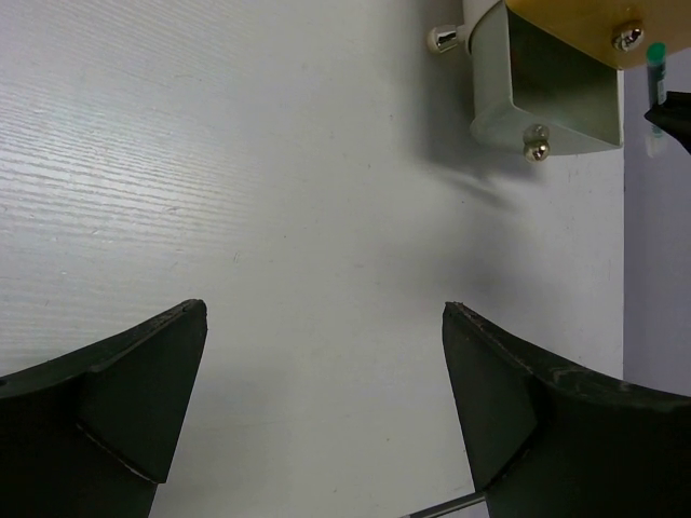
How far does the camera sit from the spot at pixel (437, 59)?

40.3 cm.

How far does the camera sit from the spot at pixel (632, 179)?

70.4 cm.

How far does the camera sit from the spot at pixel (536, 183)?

50.5 cm.

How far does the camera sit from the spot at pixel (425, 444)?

37.7 cm.

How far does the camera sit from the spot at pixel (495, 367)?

9.8 cm.

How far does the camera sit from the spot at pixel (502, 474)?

9.5 cm.

